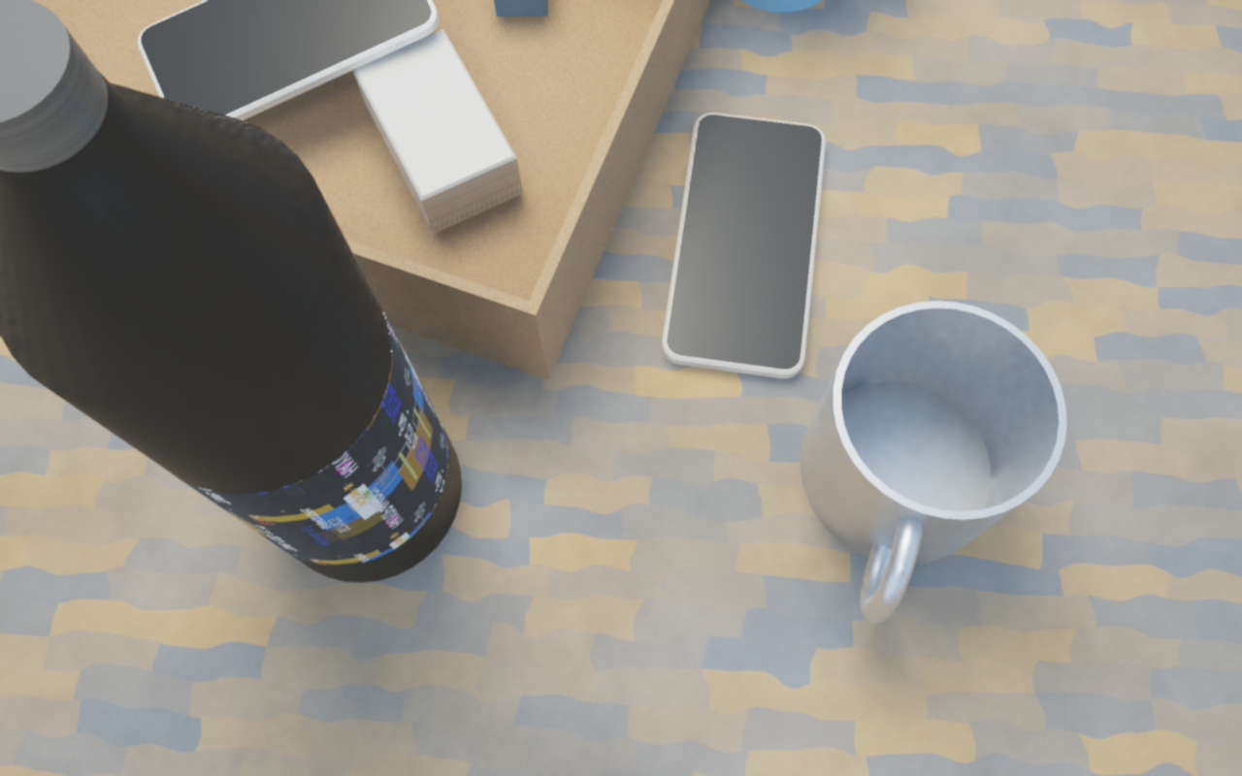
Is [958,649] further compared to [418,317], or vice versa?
[418,317]

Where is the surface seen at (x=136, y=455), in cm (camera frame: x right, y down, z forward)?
(-22.9, 3.2, 50.1)

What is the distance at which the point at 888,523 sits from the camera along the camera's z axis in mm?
426

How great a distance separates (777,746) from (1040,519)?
0.524 ft

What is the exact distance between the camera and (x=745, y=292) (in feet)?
1.70

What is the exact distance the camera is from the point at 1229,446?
1.633 feet

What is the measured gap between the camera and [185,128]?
0.801 feet

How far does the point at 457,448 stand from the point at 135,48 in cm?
29.7

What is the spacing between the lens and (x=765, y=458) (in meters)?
0.50

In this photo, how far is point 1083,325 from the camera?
0.52 meters

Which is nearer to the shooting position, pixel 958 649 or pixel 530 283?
pixel 958 649

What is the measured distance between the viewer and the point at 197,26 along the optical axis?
1.747ft

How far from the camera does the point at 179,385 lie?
0.846ft

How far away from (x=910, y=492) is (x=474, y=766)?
22.9 centimetres

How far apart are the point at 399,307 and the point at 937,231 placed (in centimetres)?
27.2

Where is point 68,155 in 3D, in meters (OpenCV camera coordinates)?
(-0.111, -0.047, 0.213)

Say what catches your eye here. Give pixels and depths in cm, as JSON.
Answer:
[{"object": "phone", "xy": [273, 48], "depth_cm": 52.8}]
